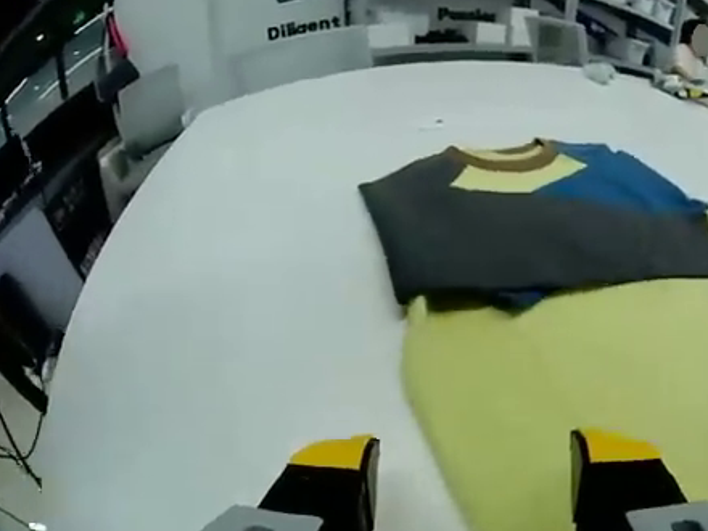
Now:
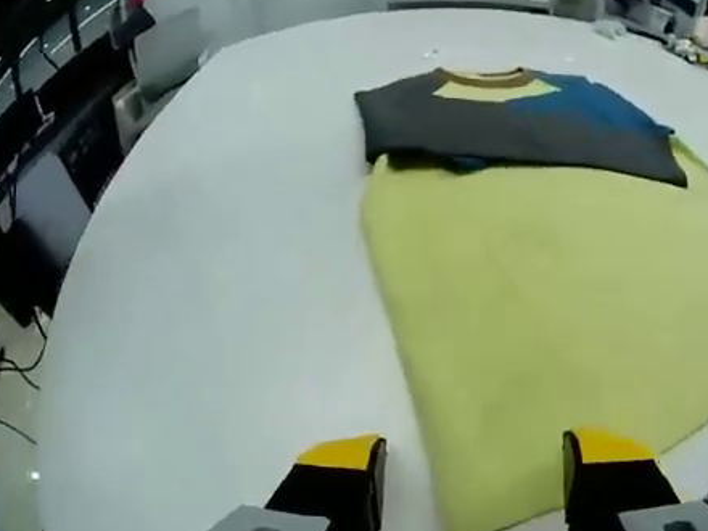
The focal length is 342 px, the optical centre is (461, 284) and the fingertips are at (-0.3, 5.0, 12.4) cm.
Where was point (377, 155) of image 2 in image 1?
[411, 294]
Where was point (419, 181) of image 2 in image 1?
[467, 326]
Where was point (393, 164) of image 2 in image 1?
[433, 307]
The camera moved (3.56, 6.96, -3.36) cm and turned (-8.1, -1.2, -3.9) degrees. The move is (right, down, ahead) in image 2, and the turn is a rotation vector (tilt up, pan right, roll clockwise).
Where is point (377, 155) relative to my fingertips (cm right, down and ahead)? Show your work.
Same point in image 1: (411, 294)
Lens distortion: too large to triangulate
Depth by eye ≈ 23.5 cm
Right of the camera ≈ -6.2 cm
Down from the camera ≈ -9.5 cm
From the fingertips = (right, down, depth) − fingertips = (-6.2, -9.5, 23.5) − (-0.3, 5.0, 12.4) = (-5.9, -14.5, 11.1) cm
Between the fingers? no
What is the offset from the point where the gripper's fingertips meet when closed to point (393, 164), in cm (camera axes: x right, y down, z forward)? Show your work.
Same point in image 1: (433, 307)
Lens distortion: small
With the camera's turn undone = (433, 307) rotated by (8.1, 1.2, 3.9) degrees = (440, 257)
Parallax in y = 257 − 164 = 93 px
Pixels from centre = 257 − 284 = -27 px
Depth = (focal length × move down − pixels from centre × move ahead) ÷ parallax = (342 × 6.96 − (-27) × (-3.36)) ÷ 93 = (2380.32 − 90.72) ÷ 93 = 2289.6 ÷ 93 = 24.6 cm
Right of the camera ≈ -5.2 cm
Down from the camera ≈ -9.1 cm
From the fingertips = (right, down, depth) − fingertips = (-5.2, -9.1, 24.6) − (-0.3, 5.0, 12.4) = (-4.9, -14.1, 12.2) cm
Between the fingers? no
